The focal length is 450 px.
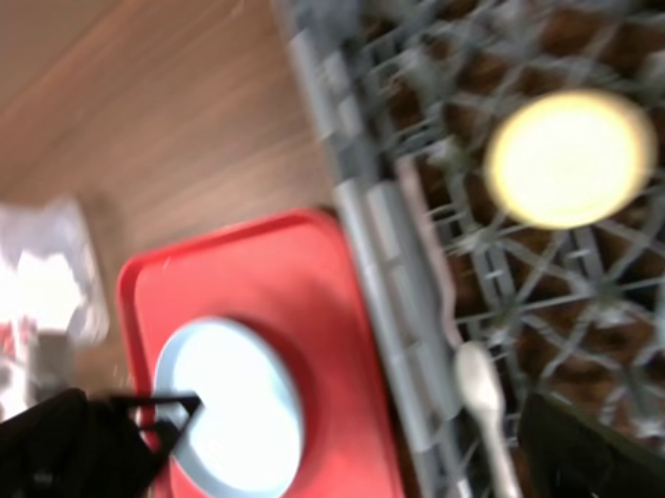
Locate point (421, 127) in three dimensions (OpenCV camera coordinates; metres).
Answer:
(0.065, -0.088, 0.330)

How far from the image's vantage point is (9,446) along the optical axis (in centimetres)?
6.6

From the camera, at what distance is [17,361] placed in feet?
0.938

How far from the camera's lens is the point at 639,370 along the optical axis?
0.280m

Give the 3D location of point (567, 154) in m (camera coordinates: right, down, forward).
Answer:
(0.098, -0.040, 0.193)

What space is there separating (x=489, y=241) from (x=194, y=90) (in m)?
0.316

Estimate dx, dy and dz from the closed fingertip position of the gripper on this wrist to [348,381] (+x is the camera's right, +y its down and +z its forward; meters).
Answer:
(0.019, 0.077, 0.287)

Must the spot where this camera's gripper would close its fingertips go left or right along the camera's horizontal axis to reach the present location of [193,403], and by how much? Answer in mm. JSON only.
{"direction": "left", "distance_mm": 98}

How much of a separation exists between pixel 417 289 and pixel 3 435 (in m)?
0.256

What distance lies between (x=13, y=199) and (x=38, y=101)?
149 millimetres

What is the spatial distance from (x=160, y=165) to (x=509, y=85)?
1.134ft

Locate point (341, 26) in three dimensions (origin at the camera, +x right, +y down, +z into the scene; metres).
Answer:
(0.007, -0.166, 0.335)

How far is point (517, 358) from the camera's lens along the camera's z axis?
316mm

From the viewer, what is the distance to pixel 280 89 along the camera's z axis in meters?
0.394

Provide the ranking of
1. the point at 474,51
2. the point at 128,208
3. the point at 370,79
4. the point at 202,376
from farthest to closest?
the point at 128,208 → the point at 202,376 → the point at 370,79 → the point at 474,51

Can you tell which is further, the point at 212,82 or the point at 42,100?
the point at 42,100

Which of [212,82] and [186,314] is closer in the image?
[212,82]

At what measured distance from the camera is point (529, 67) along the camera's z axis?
0.968 ft

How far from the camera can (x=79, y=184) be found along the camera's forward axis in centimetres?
53.7

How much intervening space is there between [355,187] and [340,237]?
0.108 meters

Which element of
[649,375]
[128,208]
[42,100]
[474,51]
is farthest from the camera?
[42,100]

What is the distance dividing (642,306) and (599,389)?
0.060 m

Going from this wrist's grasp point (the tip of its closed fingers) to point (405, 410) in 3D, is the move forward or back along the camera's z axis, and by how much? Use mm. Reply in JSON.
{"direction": "forward", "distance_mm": 165}

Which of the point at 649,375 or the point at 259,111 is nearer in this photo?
the point at 649,375

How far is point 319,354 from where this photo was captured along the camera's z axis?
1.290 ft

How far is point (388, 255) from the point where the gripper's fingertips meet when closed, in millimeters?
201

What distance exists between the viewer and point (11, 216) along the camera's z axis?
18.41 inches
